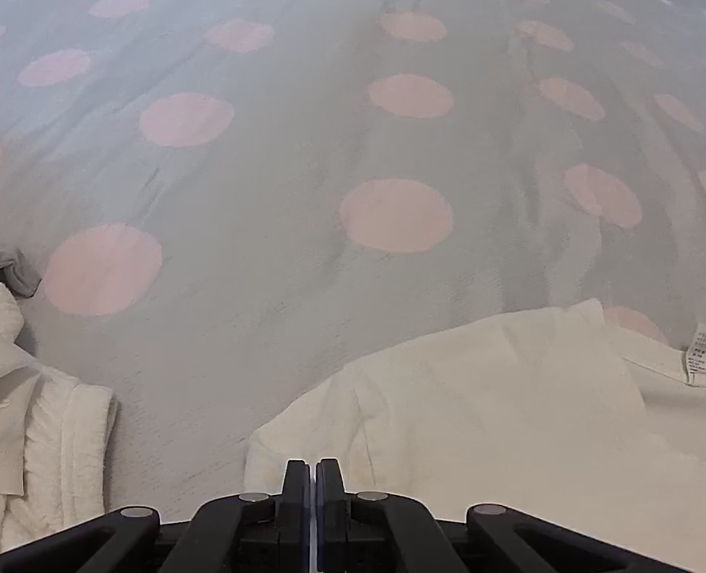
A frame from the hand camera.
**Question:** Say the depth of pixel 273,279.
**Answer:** approx. 31.0 cm

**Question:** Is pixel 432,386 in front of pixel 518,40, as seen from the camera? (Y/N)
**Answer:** Y

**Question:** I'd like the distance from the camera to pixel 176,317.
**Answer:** approx. 28.7 cm

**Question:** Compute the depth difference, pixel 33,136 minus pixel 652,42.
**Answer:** approx. -30.8 cm

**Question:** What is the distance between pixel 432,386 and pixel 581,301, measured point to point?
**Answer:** approx. 13.4 cm

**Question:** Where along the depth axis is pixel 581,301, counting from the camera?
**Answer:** approx. 33.6 cm

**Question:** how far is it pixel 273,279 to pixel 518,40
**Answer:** approx. 45.4 cm

